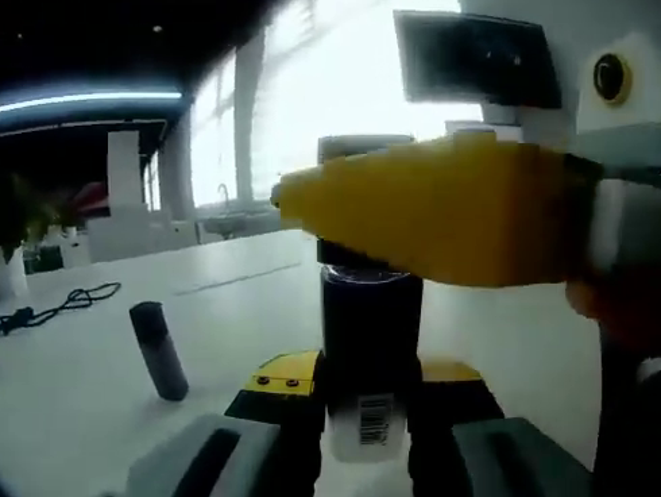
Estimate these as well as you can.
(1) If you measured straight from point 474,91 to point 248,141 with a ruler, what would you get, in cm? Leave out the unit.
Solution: 220
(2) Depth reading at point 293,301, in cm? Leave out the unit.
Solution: 42
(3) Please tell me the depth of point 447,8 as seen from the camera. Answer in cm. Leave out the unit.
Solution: 96
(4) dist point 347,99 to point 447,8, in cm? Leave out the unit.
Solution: 82
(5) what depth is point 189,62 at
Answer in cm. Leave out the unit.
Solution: 313
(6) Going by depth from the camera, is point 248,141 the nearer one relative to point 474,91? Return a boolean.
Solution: False
